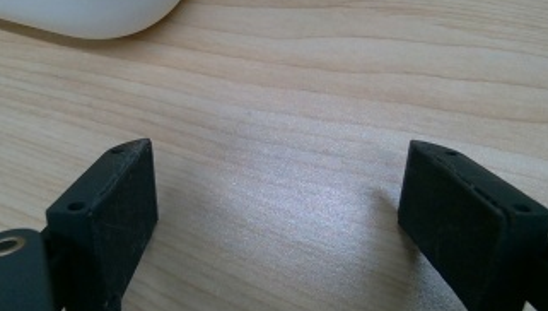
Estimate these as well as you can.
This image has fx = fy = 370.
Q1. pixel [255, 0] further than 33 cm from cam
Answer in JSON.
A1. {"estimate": false}

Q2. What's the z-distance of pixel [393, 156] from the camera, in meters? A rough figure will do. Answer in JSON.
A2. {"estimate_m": 0.12}

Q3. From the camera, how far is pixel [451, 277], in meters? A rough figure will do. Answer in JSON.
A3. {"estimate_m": 0.07}

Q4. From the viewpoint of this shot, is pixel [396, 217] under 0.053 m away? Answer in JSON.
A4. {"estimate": false}

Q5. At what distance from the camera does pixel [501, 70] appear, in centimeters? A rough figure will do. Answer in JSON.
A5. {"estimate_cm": 14}

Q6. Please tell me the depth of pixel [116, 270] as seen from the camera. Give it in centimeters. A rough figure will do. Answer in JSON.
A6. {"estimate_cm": 6}

